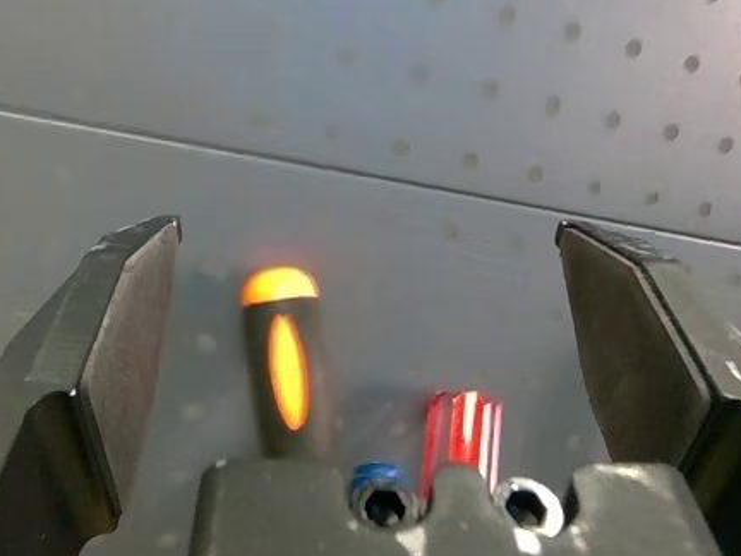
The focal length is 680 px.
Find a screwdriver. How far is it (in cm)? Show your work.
Location: (282, 311)
Edges: (248, 370), (323, 360)
Span in the image = √((323 − 248)² + (370 − 360)²) = 76 px
True span ≈ 2.5 cm
Depth = focal length × true span ÷ span in the image = 680 × 2.5 ÷ 76 = 22.4 cm
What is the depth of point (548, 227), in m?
0.240
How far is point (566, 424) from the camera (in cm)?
25.9
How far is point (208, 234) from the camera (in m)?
0.215
